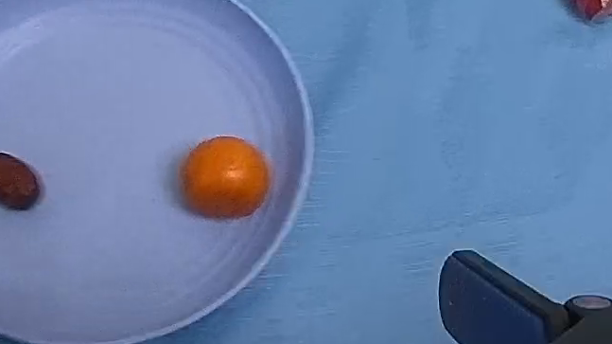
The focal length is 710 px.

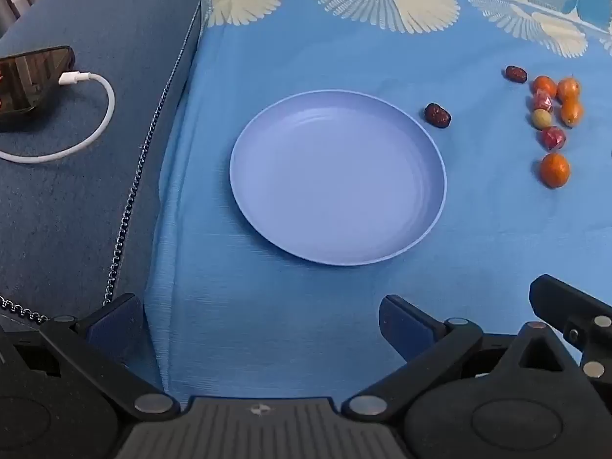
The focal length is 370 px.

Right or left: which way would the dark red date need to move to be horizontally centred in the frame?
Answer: left
